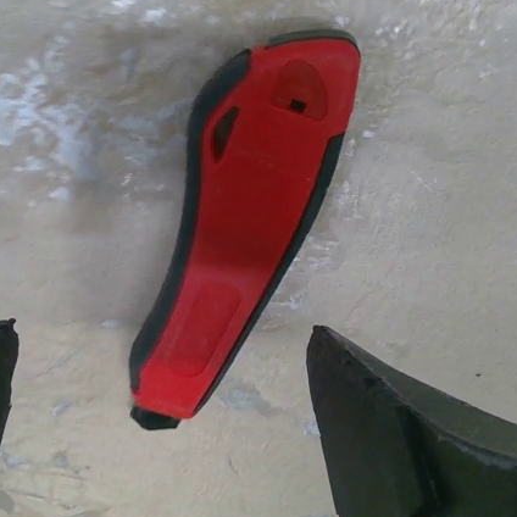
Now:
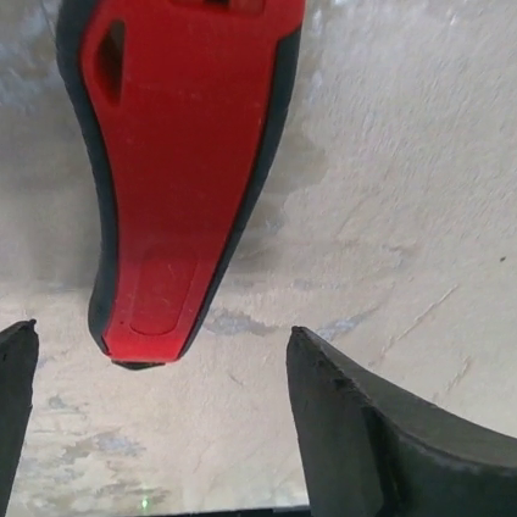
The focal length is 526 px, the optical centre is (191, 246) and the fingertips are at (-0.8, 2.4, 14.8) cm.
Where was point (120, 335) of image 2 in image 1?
[155, 370]
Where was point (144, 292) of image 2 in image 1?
[188, 327]
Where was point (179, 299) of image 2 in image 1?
[215, 339]
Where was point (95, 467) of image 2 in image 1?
out of view
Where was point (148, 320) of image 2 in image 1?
[183, 357]
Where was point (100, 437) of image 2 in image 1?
[86, 516]
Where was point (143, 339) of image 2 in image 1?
[173, 379]
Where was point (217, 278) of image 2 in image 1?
[250, 324]
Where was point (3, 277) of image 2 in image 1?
[70, 307]
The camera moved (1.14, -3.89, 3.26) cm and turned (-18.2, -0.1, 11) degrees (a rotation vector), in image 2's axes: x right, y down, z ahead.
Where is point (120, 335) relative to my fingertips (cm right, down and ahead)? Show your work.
Same point in image 1: (155, 370)
Lens distortion: small
Without the rotation = (155, 370) rotated by (18.2, 0.1, -11) degrees = (165, 206)
Parallax in y = 206 - 335 = -129 px
Pixels from centre = 206 - 246 = -40 px
Depth = (focal length · move down - pixels from centre · move ahead) / parallax = (526 · (-3.89) - (-40) · 3.26) / (-129) = (-2046.14 - (-130.4)) / (-129) = -1915.74 / (-129) = 14.9 cm
Right of the camera = (x - centre x) · depth / focal length = (120 - 191) · 14.9 / 526 = -2.0 cm
Down from the camera = (y - centre y) · depth / focal length = (335 - 246) · 14.9 / 526 = 2.5 cm
From the fingertips = (right, down, depth) - fingertips = (-2.0, 2.5, 14.9) - (-0.8, 2.4, 14.8) = (-1.2, 0.1, 0.1) cm
Would closing now pinch that exact spot? yes
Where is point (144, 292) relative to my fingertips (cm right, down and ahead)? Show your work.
Same point in image 1: (188, 327)
Lens distortion: small
Without the rotation = (188, 327) rotated by (18.2, 0.1, -11) degrees = (188, 159)
Parallax in y = 159 - 292 = -133 px
Pixels from centre = 159 - 246 = -87 px
Depth = (focal length · move down - pixels from centre · move ahead) / parallax = (526 · (-3.89) - (-87) · 3.26) / (-133) = (-2046.14 - (-283.62)) / (-133) = -1762.52 / (-133) = 13.3 cm
Right of the camera = (x - centre x) · depth / focal length = (144 - 191) · 13.3 / 526 = -1.2 cm
Down from the camera = (y - centre y) · depth / focal length = (292 - 246) · 13.3 / 526 = 1.2 cm
From the fingertips = (right, down, depth) - fingertips = (-1.2, 1.2, 13.3) - (-0.8, 2.4, 14.8) = (-0.4, -1.2, -1.5) cm
Would closing now pinch that exact spot? no
